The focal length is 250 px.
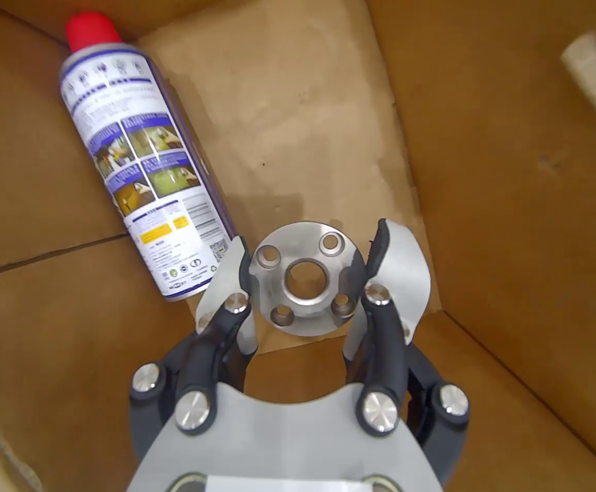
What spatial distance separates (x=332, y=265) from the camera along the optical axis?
0.12 metres

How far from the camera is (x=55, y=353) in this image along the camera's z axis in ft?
0.36

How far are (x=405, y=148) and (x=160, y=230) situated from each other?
18.1 cm

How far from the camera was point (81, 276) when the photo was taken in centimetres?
13.4

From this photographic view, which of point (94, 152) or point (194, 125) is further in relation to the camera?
point (194, 125)

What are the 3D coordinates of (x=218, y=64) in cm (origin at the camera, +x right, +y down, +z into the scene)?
(-6.1, -13.7, 17.9)

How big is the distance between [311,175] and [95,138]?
0.461ft

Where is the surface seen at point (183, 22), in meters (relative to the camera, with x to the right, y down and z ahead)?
(-0.086, -0.167, 0.171)

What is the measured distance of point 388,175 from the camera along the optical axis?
192 millimetres

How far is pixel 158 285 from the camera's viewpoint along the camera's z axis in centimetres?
16.2

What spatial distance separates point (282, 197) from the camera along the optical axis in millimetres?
200

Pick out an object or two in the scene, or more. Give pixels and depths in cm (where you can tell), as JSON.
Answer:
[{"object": "can", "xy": [140, 151], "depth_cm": 13.8}, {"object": "ring", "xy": [302, 250]}, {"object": "box", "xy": [493, 131]}]

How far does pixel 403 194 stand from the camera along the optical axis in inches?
7.67

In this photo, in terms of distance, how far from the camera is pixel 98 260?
0.486 ft

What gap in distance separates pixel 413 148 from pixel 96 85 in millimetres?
203

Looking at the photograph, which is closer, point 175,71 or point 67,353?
point 67,353

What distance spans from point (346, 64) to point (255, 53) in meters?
0.07

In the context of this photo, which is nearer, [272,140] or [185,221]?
[185,221]
